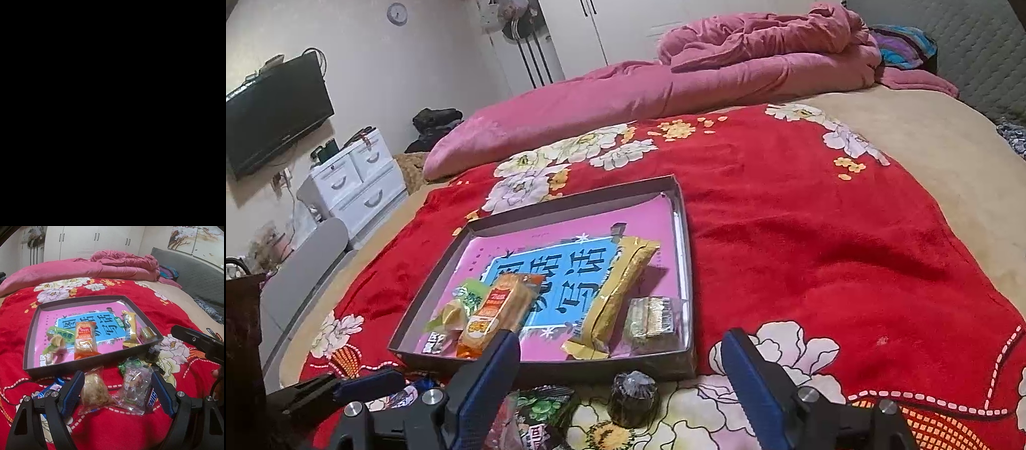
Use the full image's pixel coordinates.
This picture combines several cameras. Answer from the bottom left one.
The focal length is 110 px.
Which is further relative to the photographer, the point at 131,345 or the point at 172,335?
the point at 131,345

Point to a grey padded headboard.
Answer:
[207, 277]

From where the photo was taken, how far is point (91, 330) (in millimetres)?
227

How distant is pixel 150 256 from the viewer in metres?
0.839

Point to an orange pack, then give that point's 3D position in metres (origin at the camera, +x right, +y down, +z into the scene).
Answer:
[85, 339], at (-0.052, 0.003, 0.202)

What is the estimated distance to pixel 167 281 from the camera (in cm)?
116.4

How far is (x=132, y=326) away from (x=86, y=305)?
18.3 cm

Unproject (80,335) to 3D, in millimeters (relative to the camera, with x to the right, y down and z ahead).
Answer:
(-64, -6, 211)

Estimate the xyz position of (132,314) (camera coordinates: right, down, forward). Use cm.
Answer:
(5.7, -6.7, 28.6)

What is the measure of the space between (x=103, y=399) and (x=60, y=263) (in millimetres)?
811

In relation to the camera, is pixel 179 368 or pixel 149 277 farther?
pixel 149 277

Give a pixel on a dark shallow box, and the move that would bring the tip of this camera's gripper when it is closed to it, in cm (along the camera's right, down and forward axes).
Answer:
(66, 364), offset (-8.3, -0.1, 3.0)

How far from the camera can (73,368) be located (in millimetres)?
173

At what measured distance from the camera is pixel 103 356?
183 millimetres

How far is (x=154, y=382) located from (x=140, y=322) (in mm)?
234

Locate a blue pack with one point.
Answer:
(52, 390)

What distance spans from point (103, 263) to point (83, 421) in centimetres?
83.7

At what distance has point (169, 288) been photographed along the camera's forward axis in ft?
3.071

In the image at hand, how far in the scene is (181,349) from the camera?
24.5 cm

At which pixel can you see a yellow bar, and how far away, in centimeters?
[130, 329], 24.3 centimeters

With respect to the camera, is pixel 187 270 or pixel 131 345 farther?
pixel 187 270

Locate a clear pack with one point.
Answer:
[135,384]

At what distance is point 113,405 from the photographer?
14.6cm
